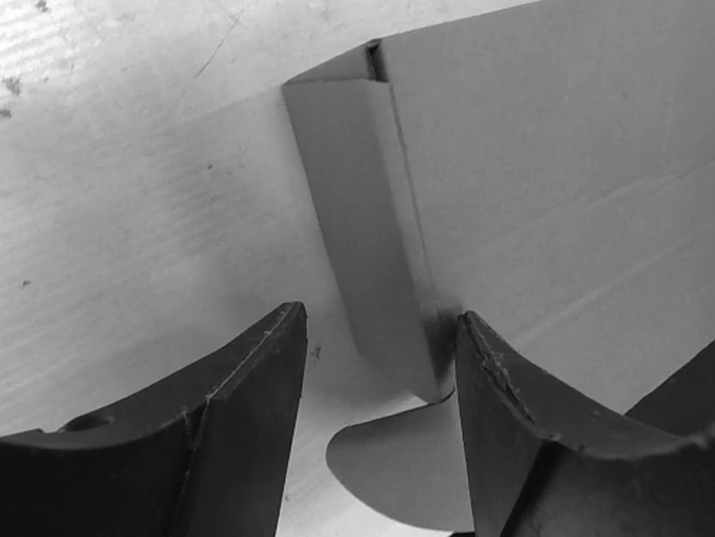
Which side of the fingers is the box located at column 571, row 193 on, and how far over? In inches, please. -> right by 2.2 in
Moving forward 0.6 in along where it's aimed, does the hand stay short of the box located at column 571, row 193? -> yes
